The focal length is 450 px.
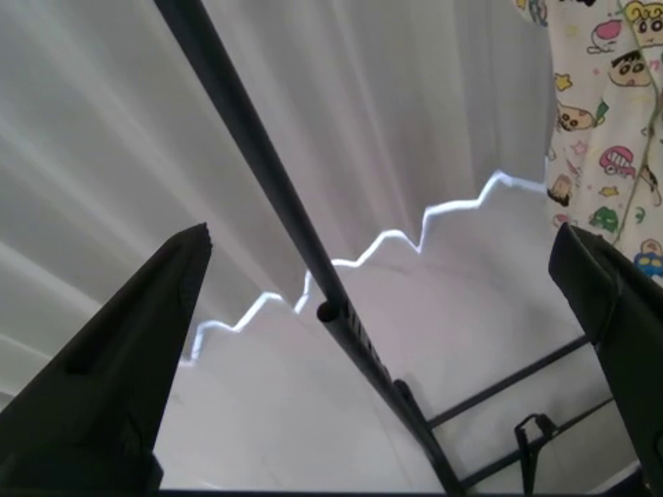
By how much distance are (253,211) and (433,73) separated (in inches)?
21.14

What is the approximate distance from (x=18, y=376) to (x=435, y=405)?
1.049 m

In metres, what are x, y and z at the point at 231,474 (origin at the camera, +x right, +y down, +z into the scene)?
(-0.252, 0.575, 1.130)

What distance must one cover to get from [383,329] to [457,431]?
1.071ft

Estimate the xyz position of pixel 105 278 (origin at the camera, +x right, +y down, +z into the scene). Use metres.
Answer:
(-0.529, 0.071, 1.060)

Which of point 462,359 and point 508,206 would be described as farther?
point 508,206

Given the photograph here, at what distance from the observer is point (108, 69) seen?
77.1cm

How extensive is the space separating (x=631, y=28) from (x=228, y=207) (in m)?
0.864

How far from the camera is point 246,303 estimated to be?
1.358m

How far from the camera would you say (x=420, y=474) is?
3.291 feet

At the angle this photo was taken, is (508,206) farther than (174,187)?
Yes

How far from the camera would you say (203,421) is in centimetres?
123.2

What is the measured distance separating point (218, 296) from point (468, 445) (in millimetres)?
761

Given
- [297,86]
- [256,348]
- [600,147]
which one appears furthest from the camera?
[256,348]

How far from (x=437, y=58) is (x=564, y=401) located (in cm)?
82.6

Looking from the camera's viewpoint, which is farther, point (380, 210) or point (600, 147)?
point (380, 210)

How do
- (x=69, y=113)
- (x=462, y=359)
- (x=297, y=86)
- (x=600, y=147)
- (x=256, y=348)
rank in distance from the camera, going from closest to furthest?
(x=600, y=147), (x=69, y=113), (x=297, y=86), (x=462, y=359), (x=256, y=348)

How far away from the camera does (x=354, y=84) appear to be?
970 millimetres

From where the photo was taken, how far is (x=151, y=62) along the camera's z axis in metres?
0.795

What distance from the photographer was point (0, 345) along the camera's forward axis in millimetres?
1047

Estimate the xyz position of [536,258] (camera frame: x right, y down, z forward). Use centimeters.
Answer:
(56.7, 2.9, 120.5)

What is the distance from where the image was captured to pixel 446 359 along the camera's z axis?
1126mm

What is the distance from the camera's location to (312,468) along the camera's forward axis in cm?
108.0
